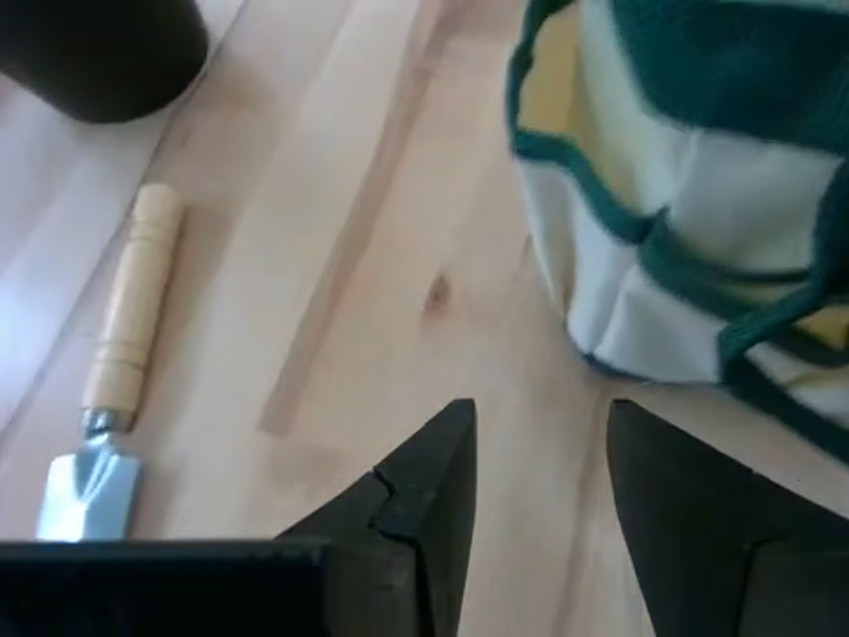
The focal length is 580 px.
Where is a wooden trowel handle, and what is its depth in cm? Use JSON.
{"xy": [115, 383], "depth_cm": 20.3}
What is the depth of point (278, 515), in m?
0.20
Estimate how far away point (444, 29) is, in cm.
27.3
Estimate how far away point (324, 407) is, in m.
0.21
